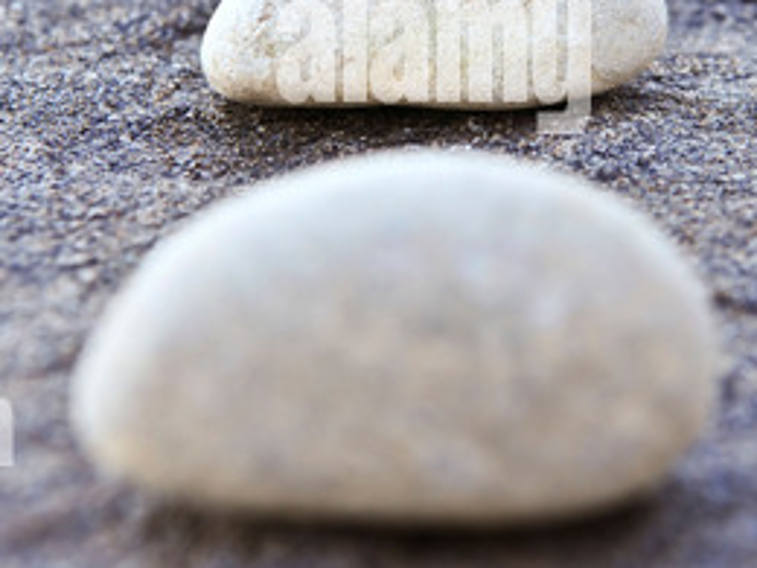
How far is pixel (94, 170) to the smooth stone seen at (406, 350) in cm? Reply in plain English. Roughly 8.1 centimetres in a straight line.
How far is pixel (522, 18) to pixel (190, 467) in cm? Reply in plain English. Roughly 9.2 centimetres in a straight line.
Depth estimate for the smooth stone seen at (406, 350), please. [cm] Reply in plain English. Its depth is about 20.8 centimetres.
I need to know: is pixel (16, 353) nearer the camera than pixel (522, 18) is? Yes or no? yes
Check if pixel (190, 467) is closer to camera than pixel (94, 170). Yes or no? yes
